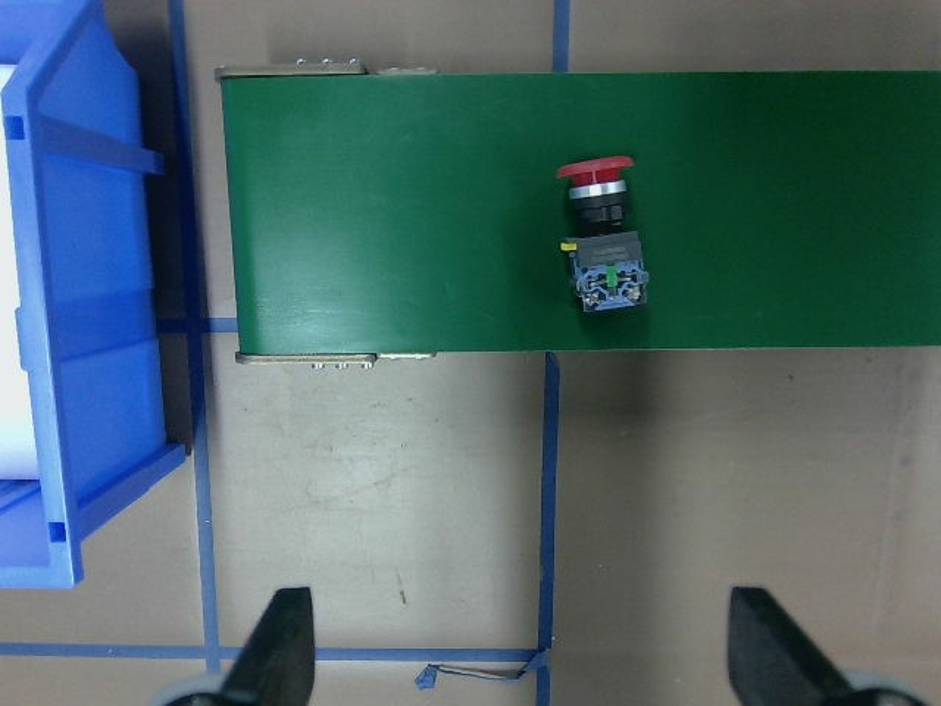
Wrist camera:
gripper lateral delta to the white foam	left: 309 mm
forward gripper travel left to the white foam	274 mm
